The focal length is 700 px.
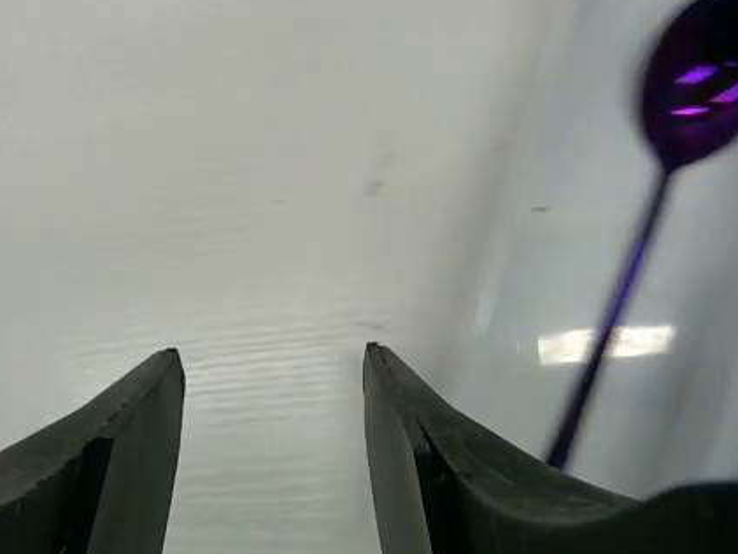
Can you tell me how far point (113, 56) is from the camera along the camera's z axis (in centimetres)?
28.8

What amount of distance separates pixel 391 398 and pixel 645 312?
5.95 inches

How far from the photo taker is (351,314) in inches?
10.12

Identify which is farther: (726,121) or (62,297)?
(62,297)

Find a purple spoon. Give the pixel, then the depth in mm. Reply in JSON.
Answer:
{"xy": [640, 246], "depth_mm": 241}

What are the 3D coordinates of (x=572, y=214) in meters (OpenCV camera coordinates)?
(0.070, -0.022, 0.247)

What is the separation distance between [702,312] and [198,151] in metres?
0.191

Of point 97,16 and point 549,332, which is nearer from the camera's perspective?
point 549,332

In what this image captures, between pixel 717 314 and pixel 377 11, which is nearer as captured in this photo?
pixel 717 314

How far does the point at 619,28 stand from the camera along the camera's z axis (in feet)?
0.830

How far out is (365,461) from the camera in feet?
0.819

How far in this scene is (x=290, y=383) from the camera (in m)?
0.257

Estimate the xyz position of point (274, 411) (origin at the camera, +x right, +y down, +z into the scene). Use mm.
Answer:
(-36, 50, 257)

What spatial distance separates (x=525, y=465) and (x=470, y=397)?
16.0cm

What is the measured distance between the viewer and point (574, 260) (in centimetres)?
24.5

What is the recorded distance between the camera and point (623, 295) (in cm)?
24.0

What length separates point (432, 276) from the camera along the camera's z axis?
0.833 ft

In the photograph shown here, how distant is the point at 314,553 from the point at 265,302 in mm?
93
